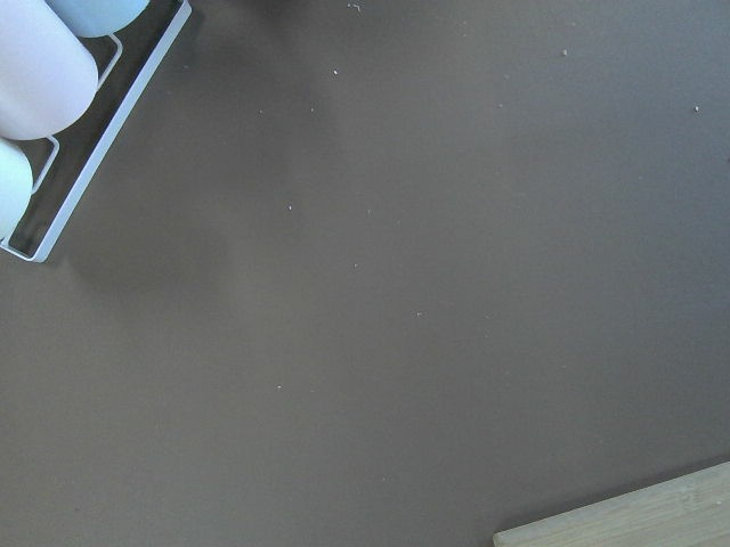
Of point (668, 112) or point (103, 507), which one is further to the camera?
point (668, 112)

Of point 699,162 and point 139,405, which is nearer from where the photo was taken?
point 139,405

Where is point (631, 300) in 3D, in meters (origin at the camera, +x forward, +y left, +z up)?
(0.412, -0.206, -0.018)

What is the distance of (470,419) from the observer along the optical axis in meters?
0.40

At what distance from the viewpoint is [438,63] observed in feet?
1.38

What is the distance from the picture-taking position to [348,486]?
0.40 meters

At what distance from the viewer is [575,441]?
1.321ft

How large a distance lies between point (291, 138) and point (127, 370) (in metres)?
0.22

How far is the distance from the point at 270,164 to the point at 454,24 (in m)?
0.18

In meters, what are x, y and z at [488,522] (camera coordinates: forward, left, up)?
(0.396, -0.092, -0.184)

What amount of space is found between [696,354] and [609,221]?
12.3cm

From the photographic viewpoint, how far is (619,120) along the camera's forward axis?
1.384 ft

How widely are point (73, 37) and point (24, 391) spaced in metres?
0.26

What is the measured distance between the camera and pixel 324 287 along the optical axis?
1.330ft

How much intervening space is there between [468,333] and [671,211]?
0.19 metres

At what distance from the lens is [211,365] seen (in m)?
0.40

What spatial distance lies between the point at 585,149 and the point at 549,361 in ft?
0.56

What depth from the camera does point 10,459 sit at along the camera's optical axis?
389mm

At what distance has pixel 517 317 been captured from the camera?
40.8 cm

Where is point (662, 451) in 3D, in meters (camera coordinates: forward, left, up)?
(0.404, -0.226, -0.134)
